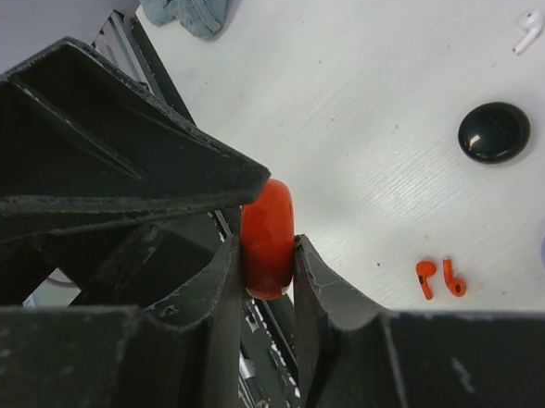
What distance separates the round red charging case at (268, 238) from the camera? Reply in plain English.
Answer: The round red charging case at (268, 238) has a depth from the camera of 125 millimetres.
What distance separates the spot at (233, 37) from the camera? Reply in plain English.
Answer: The spot at (233, 37) has a depth from the camera of 465 millimetres.
What distance separates the spot at (543, 41) from the camera? Reply in plain English.
Answer: The spot at (543, 41) has a depth from the camera of 277 millimetres.
What distance separates the spot at (226, 67) from the camera? Reply in plain English.
Answer: The spot at (226, 67) has a depth from the camera of 467 millimetres.
What distance separates the spot at (97, 179) from the camera? Reply in plain English.
Answer: The spot at (97, 179) has a depth from the camera of 102 millimetres.
